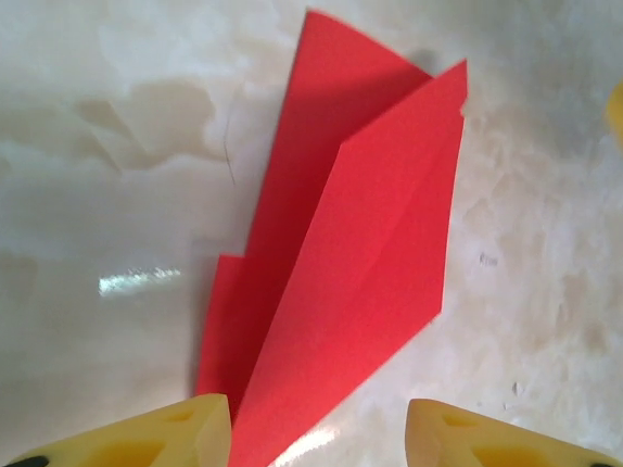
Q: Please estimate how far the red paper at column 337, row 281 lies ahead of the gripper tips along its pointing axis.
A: I'd say 2.7 in.
